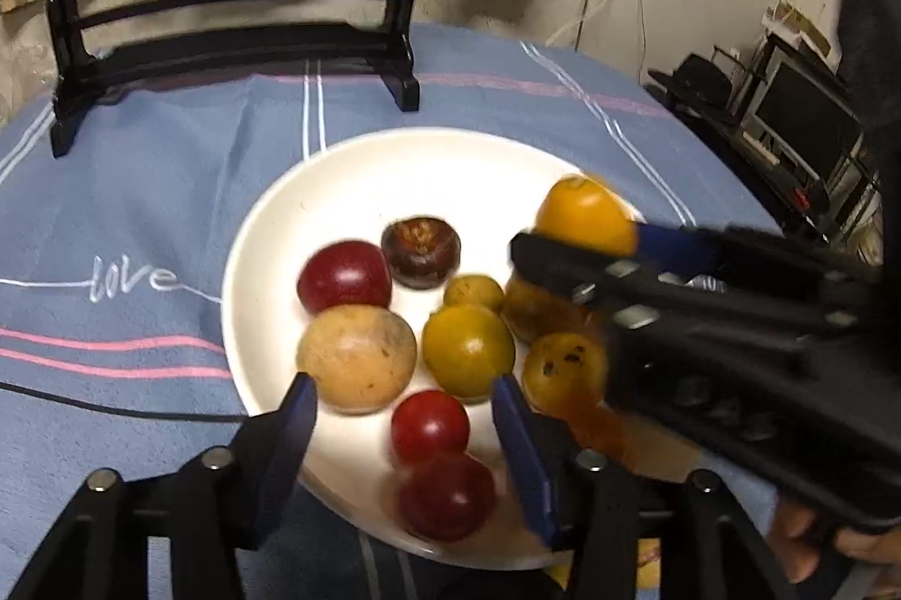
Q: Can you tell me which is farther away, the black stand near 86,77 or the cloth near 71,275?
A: The black stand
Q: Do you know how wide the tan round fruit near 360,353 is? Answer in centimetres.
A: About 4.2 cm
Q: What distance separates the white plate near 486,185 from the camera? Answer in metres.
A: About 0.265 m
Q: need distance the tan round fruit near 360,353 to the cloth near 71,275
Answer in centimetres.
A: About 18.6 cm
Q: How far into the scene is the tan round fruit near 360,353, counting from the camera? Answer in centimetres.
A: About 14.0 cm
